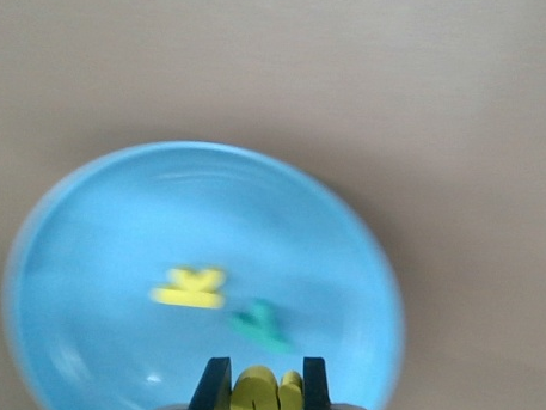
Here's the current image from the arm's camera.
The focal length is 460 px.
Need depth of the blue plate seen at (87,264) from the camera. -> 9.7 in.
In this image, is pixel (226,245) over 4.4 in away from the camera? -> Yes.
Checking: how far is the blue plate seen at (87,264) from pixel (521,366)? -> 9.6 in.
closer one? pixel (185,399) / pixel (300,81) -> Pixel (300,81).
